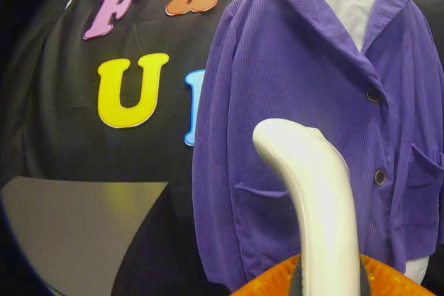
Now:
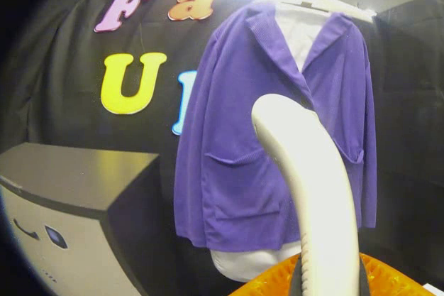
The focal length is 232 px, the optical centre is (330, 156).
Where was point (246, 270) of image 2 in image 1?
hidden
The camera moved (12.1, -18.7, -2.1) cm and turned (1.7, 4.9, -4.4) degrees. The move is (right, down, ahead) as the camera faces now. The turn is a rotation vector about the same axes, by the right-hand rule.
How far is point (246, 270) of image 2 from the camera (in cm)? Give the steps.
Match in image 1: hidden, so can't triangulate
Depth by eye ≈ 38.4 cm
